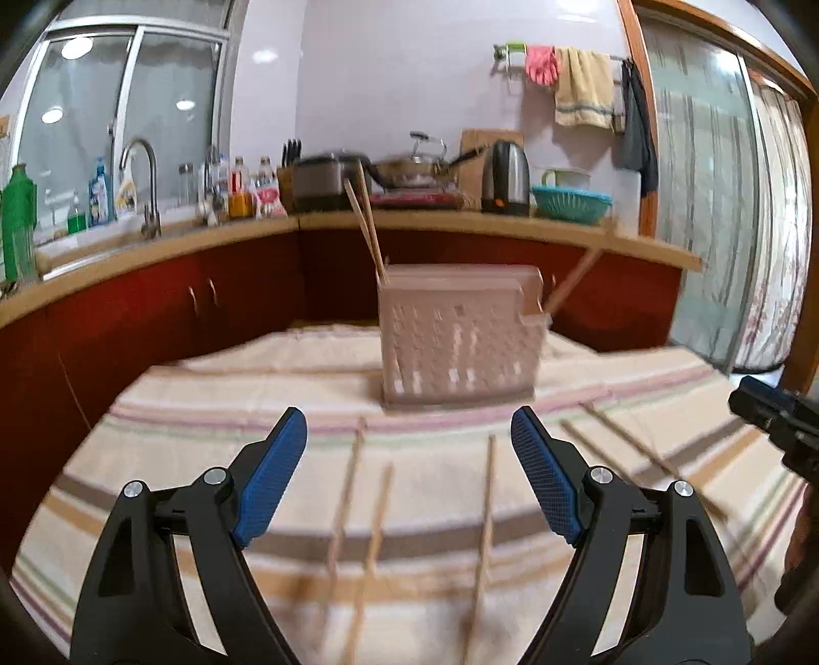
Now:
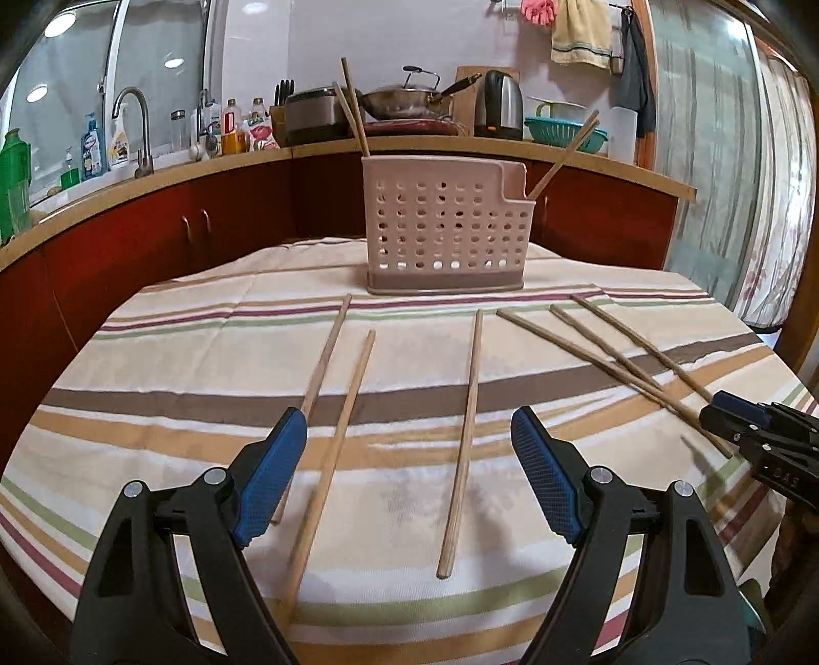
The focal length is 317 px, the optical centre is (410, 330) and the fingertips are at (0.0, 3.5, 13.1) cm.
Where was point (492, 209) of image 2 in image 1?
[508, 330]
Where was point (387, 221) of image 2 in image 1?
[404, 346]
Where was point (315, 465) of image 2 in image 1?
[348, 603]
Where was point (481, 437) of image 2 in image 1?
[495, 573]
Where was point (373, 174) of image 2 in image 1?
[390, 299]
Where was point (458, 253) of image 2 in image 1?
[473, 374]
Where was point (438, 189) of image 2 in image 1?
[455, 312]
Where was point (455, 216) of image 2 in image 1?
[471, 339]
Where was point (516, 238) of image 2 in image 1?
[530, 355]
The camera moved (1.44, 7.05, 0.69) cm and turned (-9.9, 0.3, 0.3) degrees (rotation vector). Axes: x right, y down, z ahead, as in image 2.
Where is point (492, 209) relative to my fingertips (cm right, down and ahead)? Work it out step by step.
Match in image 1: (508, 330)
Lens distortion: too large to triangulate
Depth by eye ≈ 30.1 cm
Right of the camera ≈ 8.4 cm
Down from the camera ≈ -12.4 cm
Offset = (right, down, depth) - fingertips = (8.4, -12.4, 30.1) - (0.0, 3.5, 13.1) = (8.4, -15.9, 17.0) cm
Between the fingers? no
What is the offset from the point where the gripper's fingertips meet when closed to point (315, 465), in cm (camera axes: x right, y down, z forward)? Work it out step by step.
Match in image 1: (348, 603)
Lens distortion: too large to triangulate
Depth by eye ≈ 16.4 cm
Right of the camera ≈ -5.5 cm
Down from the camera ≈ 7.8 cm
Offset = (right, down, depth) - fingertips = (-5.5, 7.8, 16.4) - (0.0, 3.5, 13.1) = (-5.5, 4.3, 3.3) cm
Between the fingers? no
